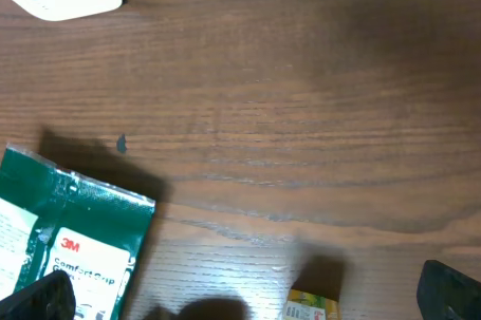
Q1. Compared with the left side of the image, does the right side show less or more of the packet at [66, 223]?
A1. Less.

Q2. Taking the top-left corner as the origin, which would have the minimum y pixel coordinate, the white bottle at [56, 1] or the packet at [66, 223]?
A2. The white bottle.

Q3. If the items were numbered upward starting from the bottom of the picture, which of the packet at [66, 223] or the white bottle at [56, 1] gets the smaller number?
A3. The packet.

